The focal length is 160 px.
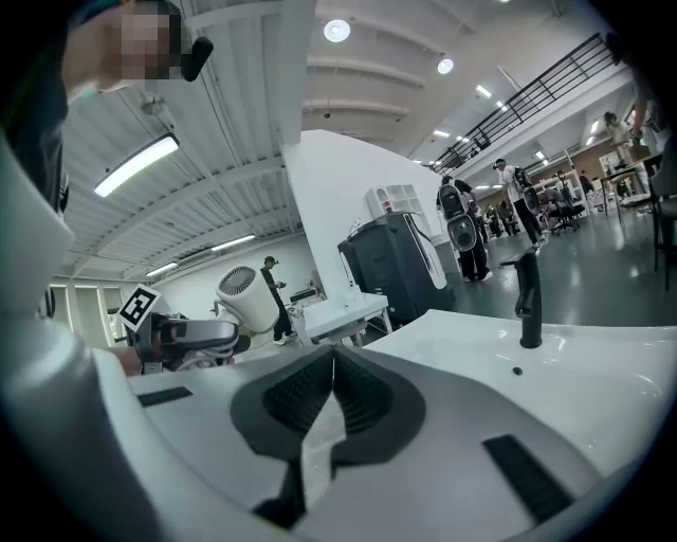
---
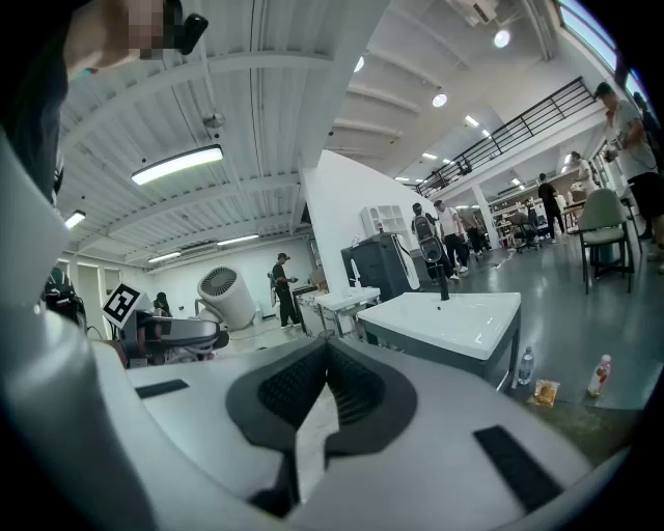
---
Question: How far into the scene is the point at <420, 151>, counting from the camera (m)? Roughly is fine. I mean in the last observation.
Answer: 5.4m

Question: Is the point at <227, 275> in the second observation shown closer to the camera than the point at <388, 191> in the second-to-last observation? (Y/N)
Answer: Y

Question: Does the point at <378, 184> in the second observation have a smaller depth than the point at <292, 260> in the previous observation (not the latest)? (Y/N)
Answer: Y

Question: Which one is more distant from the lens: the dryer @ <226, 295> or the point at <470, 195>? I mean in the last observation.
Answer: the point at <470, 195>

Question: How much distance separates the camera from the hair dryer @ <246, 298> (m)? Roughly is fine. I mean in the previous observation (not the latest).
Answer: 0.2m

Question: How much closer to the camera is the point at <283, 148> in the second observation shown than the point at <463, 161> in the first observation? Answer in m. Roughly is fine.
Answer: 2.3m

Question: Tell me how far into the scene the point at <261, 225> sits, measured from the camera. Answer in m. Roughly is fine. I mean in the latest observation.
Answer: 3.9m

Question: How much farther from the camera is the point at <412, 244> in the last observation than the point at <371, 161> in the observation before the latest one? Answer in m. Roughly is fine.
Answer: 0.5m

